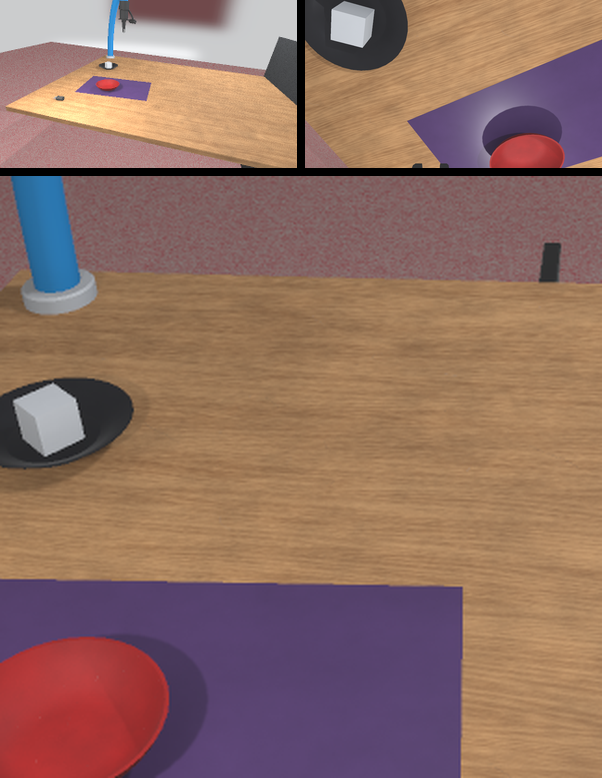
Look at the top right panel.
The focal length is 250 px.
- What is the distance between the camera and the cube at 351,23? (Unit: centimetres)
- Approximately 34.6 centimetres.
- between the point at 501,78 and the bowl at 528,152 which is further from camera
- The bowl at 528,152 is the farther one.
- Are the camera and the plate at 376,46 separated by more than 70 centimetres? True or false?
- False
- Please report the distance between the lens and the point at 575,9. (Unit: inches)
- Looks like 15.1 inches.
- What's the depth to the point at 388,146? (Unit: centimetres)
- Looks like 53.8 centimetres.
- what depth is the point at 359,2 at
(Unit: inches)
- It's 14.8 inches away.
